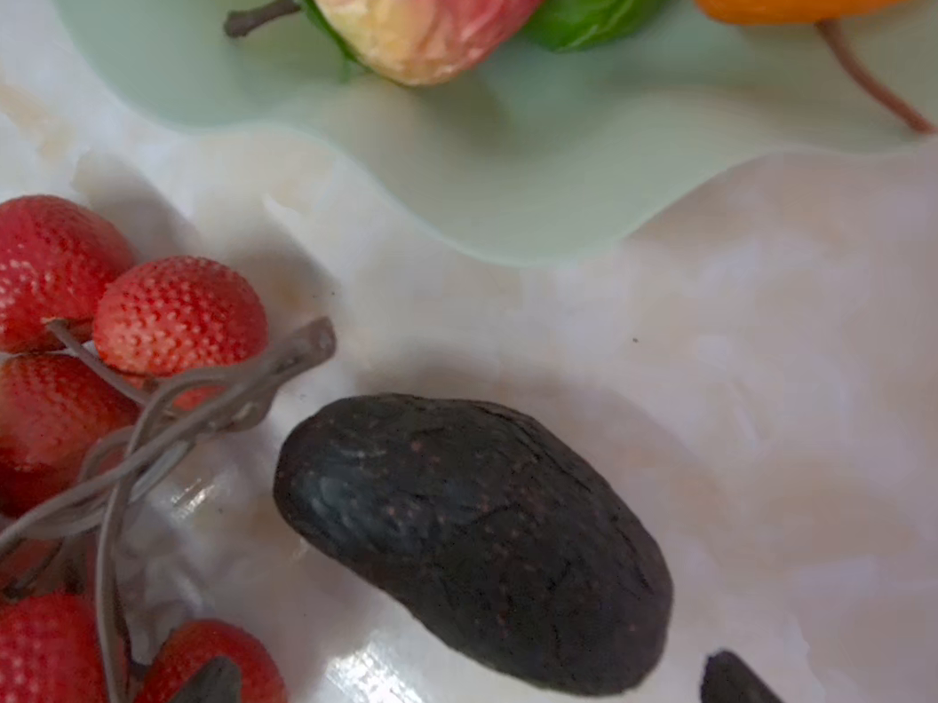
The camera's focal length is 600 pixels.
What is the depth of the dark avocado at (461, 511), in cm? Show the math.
True size ≈ 8.8 cm
Endpoints: (321, 408), (660, 657)
Apparent size = sqrt((660 - 321)^2 + (657 - 408)^2) = 421 px
Depth = focal length * true size / apparent size = 600 * 8.8 / 421 = 12.5 cm
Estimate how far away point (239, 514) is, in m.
0.17
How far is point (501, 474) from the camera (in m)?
0.12
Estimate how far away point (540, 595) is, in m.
0.12
